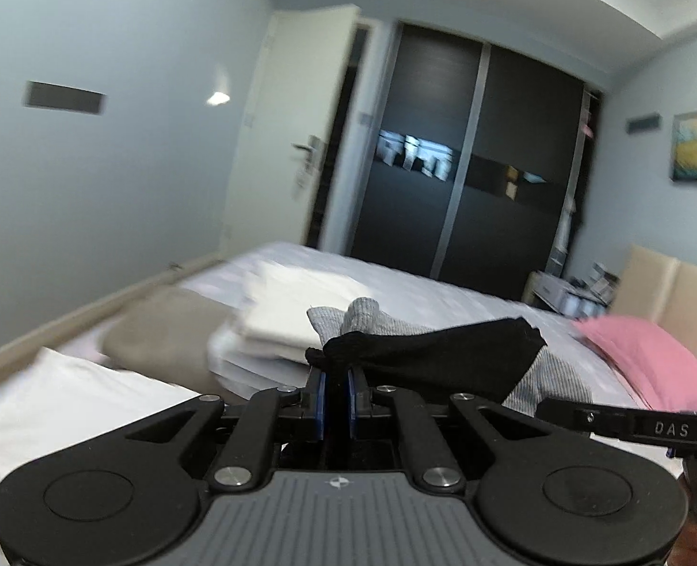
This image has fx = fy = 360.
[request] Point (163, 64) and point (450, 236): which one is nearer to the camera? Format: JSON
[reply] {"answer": "point (163, 64)"}
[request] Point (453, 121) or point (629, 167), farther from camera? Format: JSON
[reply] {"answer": "point (453, 121)"}
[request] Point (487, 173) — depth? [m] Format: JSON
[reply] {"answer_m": 2.39}
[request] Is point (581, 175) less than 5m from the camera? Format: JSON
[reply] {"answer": true}
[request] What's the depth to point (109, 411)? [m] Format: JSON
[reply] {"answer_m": 0.33}
